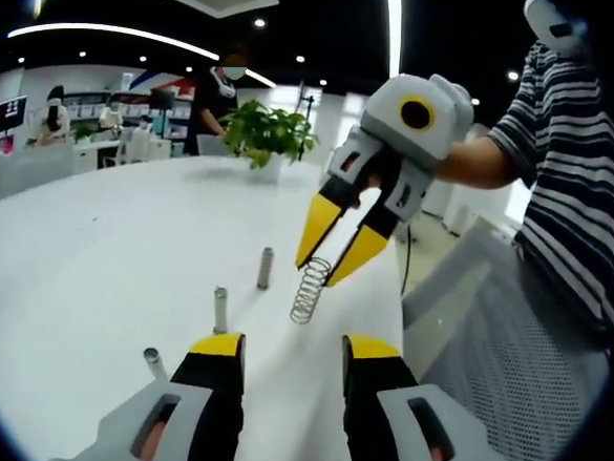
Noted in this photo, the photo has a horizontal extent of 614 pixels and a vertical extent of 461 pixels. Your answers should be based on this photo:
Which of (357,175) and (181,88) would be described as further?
(181,88)

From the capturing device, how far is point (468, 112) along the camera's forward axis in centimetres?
12.6

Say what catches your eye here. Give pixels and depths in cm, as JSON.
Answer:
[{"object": "potted plant", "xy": [266, 129], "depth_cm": 76.9}]

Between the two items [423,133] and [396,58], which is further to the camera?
[396,58]

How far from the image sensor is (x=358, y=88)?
3.97 metres

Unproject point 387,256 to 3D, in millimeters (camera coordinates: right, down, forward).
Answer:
(177, 57, 464)

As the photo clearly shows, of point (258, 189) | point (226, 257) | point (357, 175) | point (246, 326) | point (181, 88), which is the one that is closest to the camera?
point (357, 175)

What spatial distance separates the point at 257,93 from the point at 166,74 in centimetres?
228.0

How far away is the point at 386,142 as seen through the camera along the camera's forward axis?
0.17 metres

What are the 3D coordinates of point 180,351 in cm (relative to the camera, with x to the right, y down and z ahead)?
(-11.8, 11.4, 16.2)

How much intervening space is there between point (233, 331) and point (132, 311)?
4.72 inches

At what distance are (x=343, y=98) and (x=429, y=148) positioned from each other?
16.161 feet

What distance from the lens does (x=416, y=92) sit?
0.402 ft

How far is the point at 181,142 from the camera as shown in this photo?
3351 millimetres

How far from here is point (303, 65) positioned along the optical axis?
374.6 centimetres

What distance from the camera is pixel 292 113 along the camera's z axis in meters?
0.79

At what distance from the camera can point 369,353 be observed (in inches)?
3.37

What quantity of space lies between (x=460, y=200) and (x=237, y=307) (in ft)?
15.32
